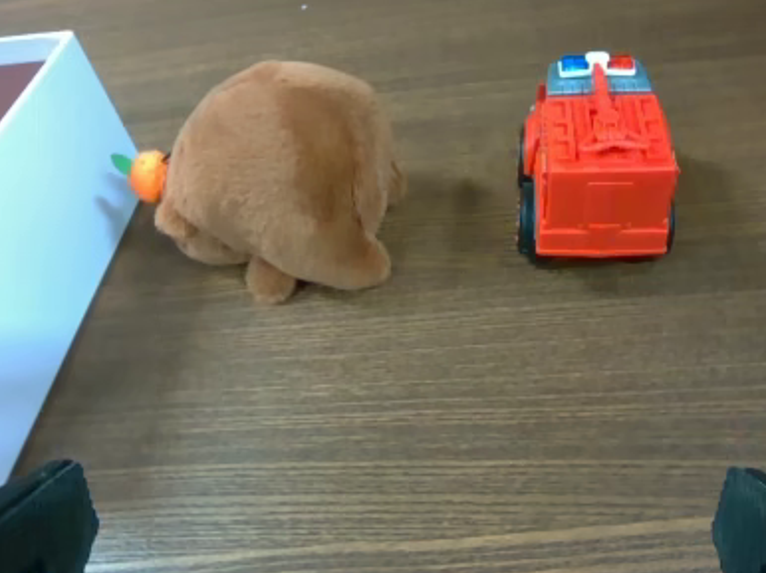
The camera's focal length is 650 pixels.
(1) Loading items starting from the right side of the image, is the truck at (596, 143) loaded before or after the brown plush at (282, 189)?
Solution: before
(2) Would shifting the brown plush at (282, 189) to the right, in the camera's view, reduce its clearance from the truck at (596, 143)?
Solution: yes
